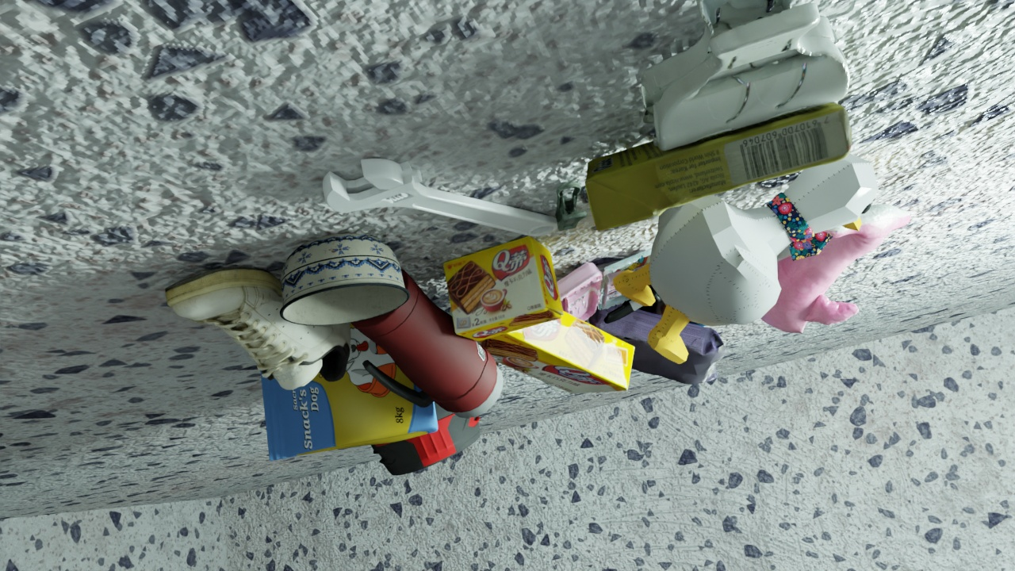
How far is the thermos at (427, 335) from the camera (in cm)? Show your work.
Opposite edges: (390, 311), (490, 409)
Real span parallel to the image plane: about 15.4 cm
Span in the image = sqrt((490 - 390)^2 + (409 - 311)^2) = 140 px
Focal length: about 730 px
Distance = focal length * real span / span in the image = 730 * 15.4 / 140 = 80.3 cm
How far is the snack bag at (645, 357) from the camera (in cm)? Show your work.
Opposite edges: (589, 321), (715, 363)
Real span parallel to the image plane: about 19.9 cm
Span in the image = sqrt((715 - 589)^2 + (363 - 321)^2) = 133 px
Distance = focal length * real span / span in the image = 730 * 19.9 / 133 = 109.2 cm
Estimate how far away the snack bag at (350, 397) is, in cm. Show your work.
Opposite edges: (266, 434), (437, 407)
Real span parallel to the image plane: about 21.5 cm
Span in the image = sqrt((437 - 266)^2 + (434 - 407)^2) = 173 px
Distance = focal length * real span / span in the image = 730 * 21.5 / 173 = 90.7 cm
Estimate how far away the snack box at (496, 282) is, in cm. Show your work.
Opposite edges: (449, 302), (555, 274)
Real span parallel to the image plane: about 11.7 cm
Span in the image = sqrt((555 - 449)^2 + (302 - 274)^2) = 110 px
Distance = focal length * real span / span in the image = 730 * 11.7 / 110 = 77.6 cm
